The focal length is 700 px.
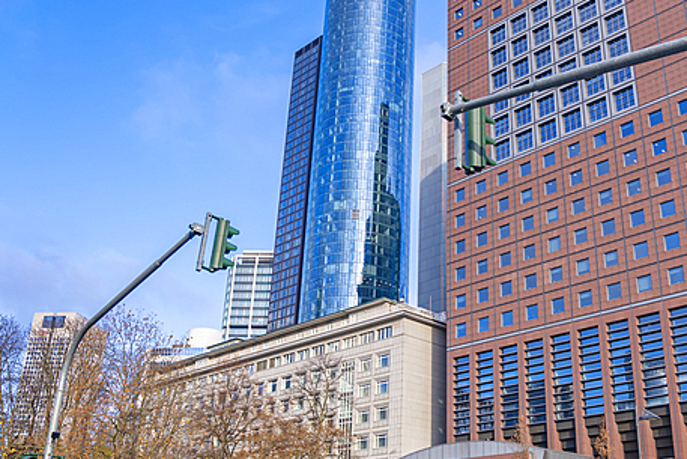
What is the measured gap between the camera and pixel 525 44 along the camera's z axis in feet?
234

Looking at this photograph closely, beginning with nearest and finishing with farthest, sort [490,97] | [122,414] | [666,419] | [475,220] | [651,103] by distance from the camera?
[490,97] < [122,414] < [666,419] < [651,103] < [475,220]

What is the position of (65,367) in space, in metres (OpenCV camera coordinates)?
(-5.28, 2.74, 14.91)

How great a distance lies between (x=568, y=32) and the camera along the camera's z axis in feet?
221

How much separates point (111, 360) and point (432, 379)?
4021cm

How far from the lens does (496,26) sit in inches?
2968

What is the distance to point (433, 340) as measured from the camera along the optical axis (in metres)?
73.9

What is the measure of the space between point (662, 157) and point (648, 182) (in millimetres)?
2390

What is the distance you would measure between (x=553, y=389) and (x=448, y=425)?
11.5 meters

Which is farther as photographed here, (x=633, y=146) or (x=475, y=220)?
(x=475, y=220)

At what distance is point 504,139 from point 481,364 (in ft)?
74.8

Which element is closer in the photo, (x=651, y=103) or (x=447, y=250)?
(x=651, y=103)

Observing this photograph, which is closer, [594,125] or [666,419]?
[666,419]

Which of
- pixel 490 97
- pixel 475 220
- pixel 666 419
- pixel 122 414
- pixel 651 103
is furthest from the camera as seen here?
pixel 475 220

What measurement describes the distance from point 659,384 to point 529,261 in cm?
1701

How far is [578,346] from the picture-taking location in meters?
55.8

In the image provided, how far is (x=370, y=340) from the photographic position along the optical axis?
74.7m

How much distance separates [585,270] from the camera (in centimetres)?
5756

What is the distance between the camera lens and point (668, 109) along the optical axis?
185ft

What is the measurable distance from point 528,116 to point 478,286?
17864 millimetres

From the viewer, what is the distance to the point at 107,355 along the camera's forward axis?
39.8 meters

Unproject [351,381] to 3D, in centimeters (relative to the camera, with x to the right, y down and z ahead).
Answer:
(119, 1610, 7497)

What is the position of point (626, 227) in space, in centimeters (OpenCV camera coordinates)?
(2373, -17, 5590)
